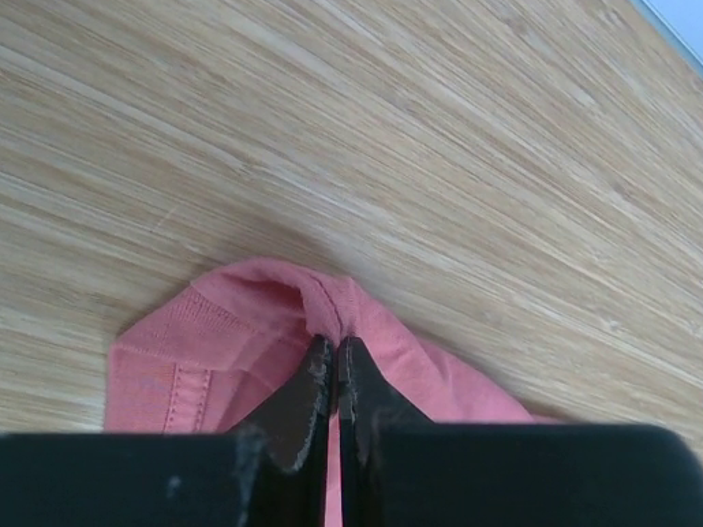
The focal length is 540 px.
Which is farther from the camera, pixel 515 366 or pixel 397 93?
pixel 515 366

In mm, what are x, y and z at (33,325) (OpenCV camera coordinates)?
(-85, 17, 142)

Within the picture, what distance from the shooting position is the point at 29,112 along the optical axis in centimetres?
12.7

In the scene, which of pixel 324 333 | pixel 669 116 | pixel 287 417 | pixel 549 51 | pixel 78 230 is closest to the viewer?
pixel 287 417

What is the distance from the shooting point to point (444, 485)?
1.25 inches

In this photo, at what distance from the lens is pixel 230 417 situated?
16.8 cm

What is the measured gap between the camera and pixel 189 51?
0.138 meters

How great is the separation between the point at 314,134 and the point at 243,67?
2.7cm

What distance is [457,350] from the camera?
0.672 ft

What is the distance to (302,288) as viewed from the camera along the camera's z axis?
15.9 cm

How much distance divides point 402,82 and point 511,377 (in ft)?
0.421

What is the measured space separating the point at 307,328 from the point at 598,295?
13.6 centimetres

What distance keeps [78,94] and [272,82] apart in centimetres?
4.9

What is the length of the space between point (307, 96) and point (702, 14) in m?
0.168

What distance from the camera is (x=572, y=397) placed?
0.794 ft

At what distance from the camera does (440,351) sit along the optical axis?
7.71 inches

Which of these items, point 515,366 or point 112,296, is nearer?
point 112,296

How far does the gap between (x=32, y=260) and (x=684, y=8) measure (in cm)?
23.9

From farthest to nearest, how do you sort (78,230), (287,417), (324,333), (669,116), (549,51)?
(669,116)
(549,51)
(324,333)
(78,230)
(287,417)

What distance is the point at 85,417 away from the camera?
0.155m

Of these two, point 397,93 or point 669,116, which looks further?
point 669,116

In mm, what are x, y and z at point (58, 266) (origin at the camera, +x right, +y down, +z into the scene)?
(-77, 1, 140)

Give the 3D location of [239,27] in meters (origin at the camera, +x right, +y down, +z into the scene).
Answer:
(-0.029, -0.061, 0.141)
